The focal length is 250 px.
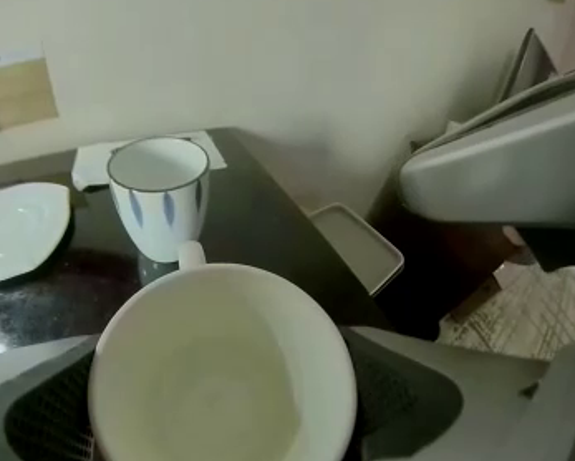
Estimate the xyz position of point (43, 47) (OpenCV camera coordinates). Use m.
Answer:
(-0.305, -0.244, 0.174)

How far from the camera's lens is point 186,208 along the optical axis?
0.526 ft

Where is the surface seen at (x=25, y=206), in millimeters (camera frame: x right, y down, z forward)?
(-290, -22, 182)

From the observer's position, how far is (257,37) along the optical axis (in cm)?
34.2

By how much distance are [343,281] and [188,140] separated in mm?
295

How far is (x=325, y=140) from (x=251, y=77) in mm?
263

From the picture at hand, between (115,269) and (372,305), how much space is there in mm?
238

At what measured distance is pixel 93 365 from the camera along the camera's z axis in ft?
0.200

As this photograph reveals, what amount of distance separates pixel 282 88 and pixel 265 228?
0.312 meters

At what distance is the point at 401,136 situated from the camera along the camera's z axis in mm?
770

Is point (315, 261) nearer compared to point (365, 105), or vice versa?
point (315, 261)

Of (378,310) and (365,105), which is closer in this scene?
(378,310)

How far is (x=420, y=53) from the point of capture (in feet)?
1.860

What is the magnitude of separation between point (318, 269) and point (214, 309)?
6.43 inches

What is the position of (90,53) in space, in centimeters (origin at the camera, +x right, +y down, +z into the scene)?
(-25.6, -24.5, 22.0)

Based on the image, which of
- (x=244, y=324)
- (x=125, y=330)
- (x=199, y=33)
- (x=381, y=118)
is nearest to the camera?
(x=125, y=330)

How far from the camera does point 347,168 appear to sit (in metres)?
0.721

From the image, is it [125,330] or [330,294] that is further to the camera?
[330,294]

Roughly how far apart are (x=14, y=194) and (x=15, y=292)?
143 millimetres

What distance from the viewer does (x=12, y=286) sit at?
0.441 ft

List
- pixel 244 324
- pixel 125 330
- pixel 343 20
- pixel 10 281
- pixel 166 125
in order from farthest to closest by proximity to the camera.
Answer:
1. pixel 343 20
2. pixel 166 125
3. pixel 10 281
4. pixel 244 324
5. pixel 125 330

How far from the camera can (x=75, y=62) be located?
0.214 meters

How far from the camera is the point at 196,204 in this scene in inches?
6.60
